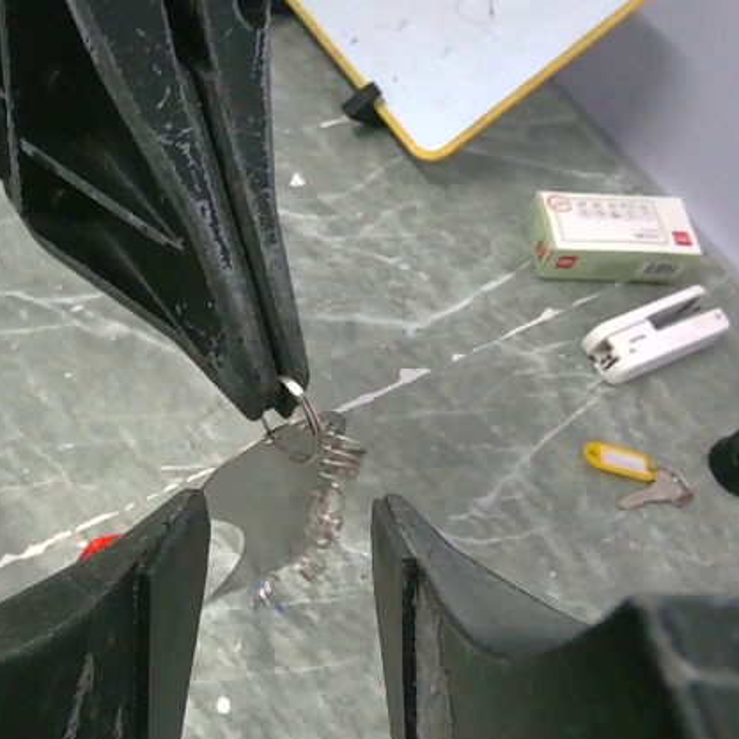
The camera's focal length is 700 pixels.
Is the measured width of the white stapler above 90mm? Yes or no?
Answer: No
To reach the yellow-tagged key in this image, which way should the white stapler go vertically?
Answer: Down
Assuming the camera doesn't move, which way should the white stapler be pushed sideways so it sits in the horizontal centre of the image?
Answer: Left
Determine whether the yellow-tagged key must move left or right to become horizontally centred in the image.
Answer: Left
